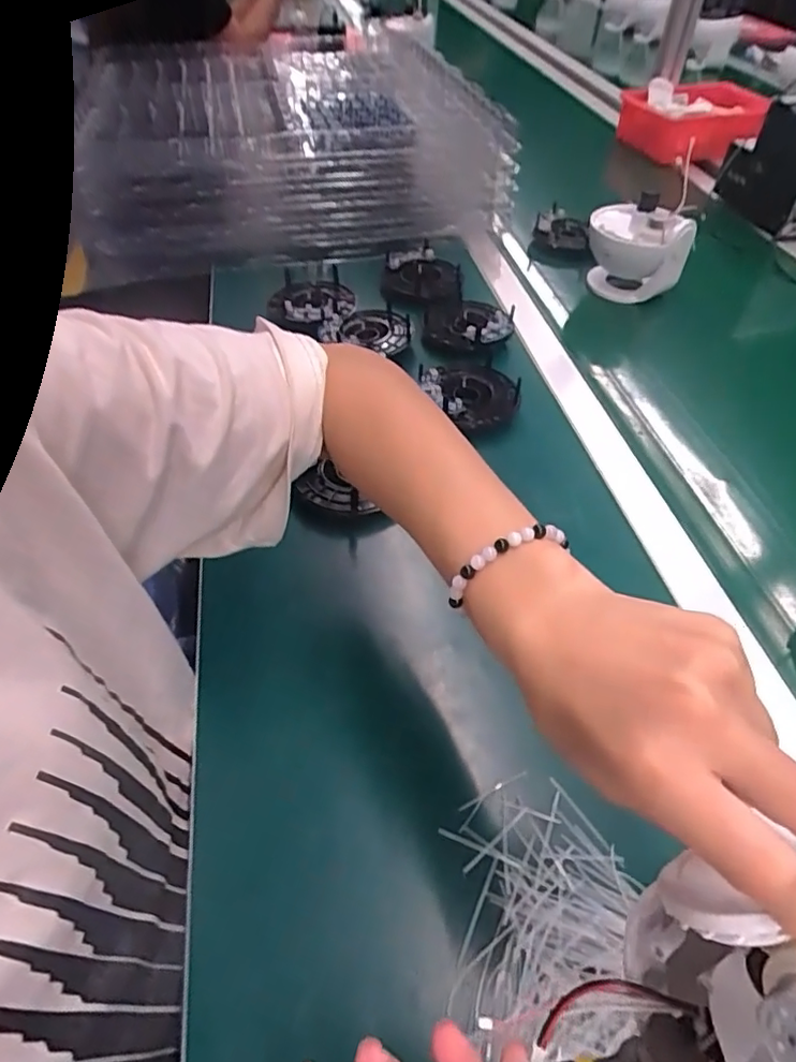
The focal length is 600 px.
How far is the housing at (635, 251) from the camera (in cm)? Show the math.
Edge pixels: (587, 233), (696, 233)
True size ≈ 13.2 cm
Size in the image = 696 - 587 = 109 px
Distance from the camera = focal length × true size / size in the image = 600 × 13.2 / 109 = 72.7 cm
